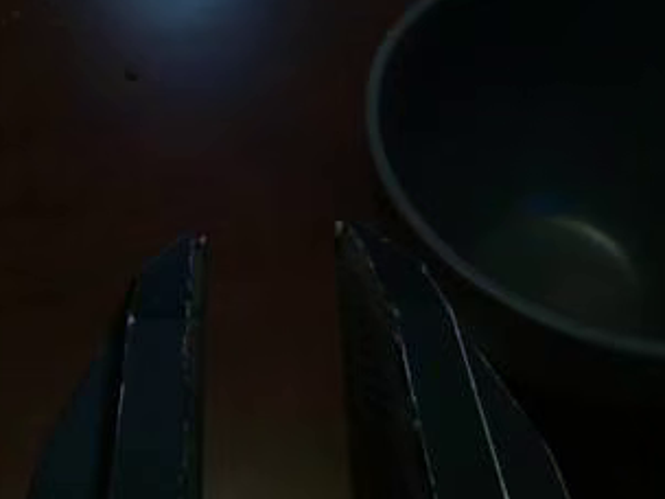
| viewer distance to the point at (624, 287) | 0.228 metres. |
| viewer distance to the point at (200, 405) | 0.079 metres. |
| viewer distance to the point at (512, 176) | 0.230 metres. |
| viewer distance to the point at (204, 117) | 0.267 metres. |
